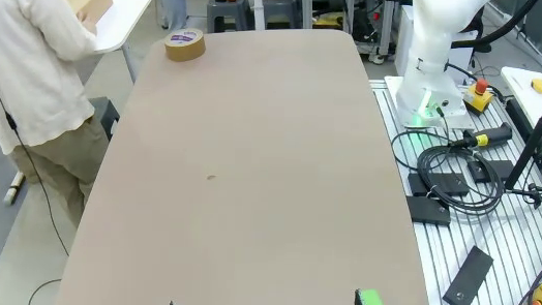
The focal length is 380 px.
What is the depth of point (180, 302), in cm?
55.4
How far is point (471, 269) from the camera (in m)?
0.656
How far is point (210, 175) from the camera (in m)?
0.705
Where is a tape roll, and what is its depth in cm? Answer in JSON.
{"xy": [184, 44], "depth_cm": 94.8}
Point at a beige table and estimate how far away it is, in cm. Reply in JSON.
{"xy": [245, 187], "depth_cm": 67.9}
